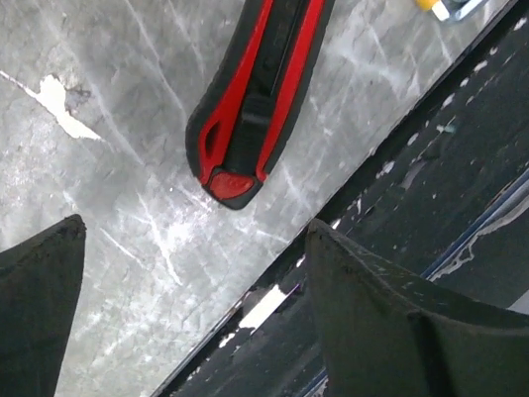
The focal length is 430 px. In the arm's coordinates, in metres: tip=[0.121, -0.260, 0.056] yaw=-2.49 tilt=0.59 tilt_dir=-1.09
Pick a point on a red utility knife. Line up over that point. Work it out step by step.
Red utility knife: at (241, 122)
Going straight down, the gripper lands at: (187, 181)
Offset right in the picture ≈ 0.019 m
Offset up in the picture ≈ 0.031 m
Picture right, in the arm's axes = (cos(yaw), sin(yaw)) = (cos(-2.49), sin(-2.49)) = (-0.795, -0.606)
Picture up, in the arm's axes = (-sin(yaw), cos(yaw)) = (0.606, -0.795)
Move = offset right × picture right + offset up × picture up = 0.019 × (-0.795, -0.606) + 0.031 × (0.606, -0.795) = (0.004, -0.036) m
Goal = tip + move = (0.121, -0.260) + (0.004, -0.036) = (0.125, -0.296) m
Distance to move = √(0.004² + (-0.036)²) = 0.036 m
Lined up before moving (within 0.02 m)? 0.036 ≥ 0.02, so no
